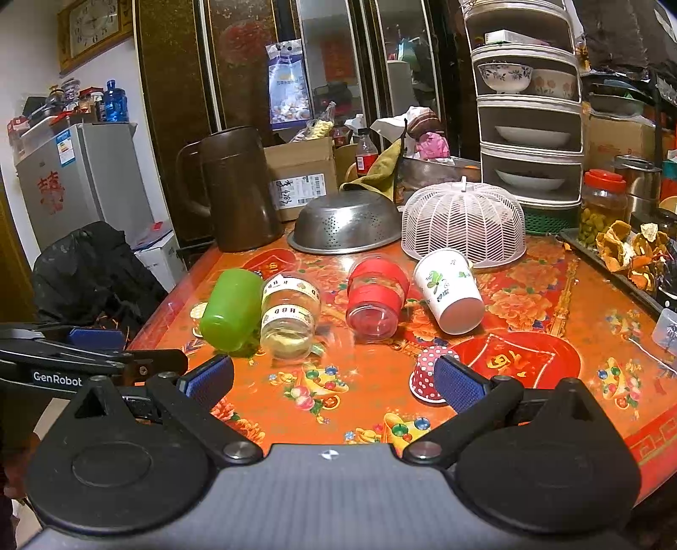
the green plastic cup at (232, 309) to the spot at (554, 331) dist (centimetres) = 36
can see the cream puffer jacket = false
white paper cup pixel = (449, 290)
the spot at (204, 123) camera depth (centimetres) = 105
